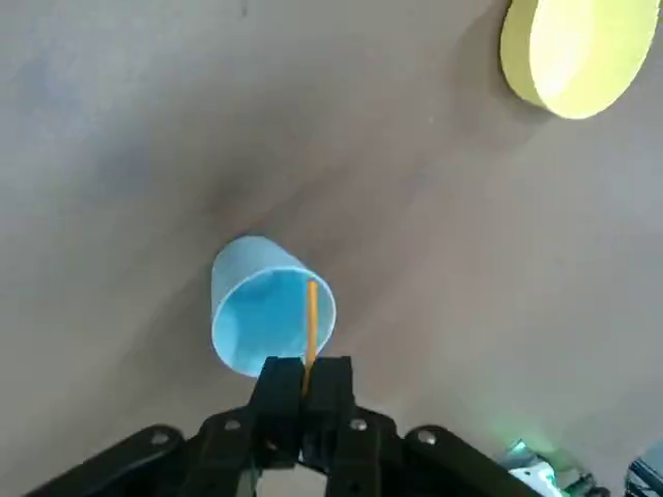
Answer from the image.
Prompt: Tell me if the blue IKEA cup is beyond 600 mm from the camera. True or false?
Response: False.

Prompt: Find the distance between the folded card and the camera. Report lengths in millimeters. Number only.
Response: Folded card not visible.

Prompt: Where along the depth axis is the point at (x=424, y=149), counting from the camera in millimeters? Number only.
Response: 324

Prompt: Please estimate how far the point at (x=399, y=325) lies from the point at (x=108, y=479). Report lengths in millimeters. Number only.
Response: 322

